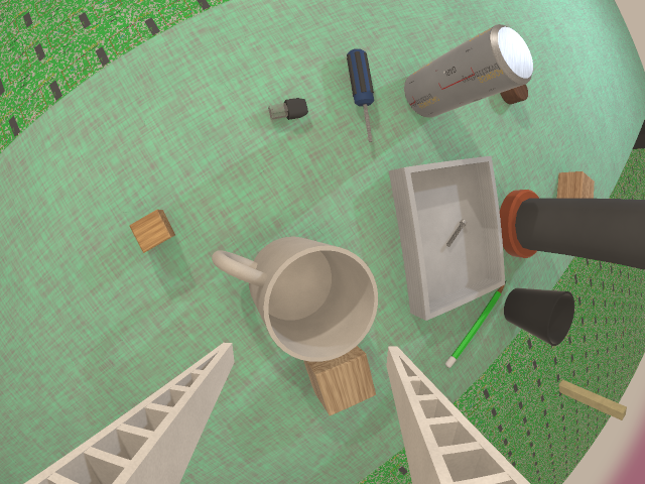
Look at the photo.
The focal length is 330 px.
In terms of distance from the camera, by what margin does the mug seen at (308, 295) exceed the can seen at (471, 73)?
7.2 cm
In terms of distance from the camera, by what margin does the tray seen at (438, 223) exceed the cube seen at (342, 380)?
7.2 cm
In terms of distance from the camera, by what margin does the bolt seen at (457, 232) exceed the block seen at (152, 230)?
11.6 cm
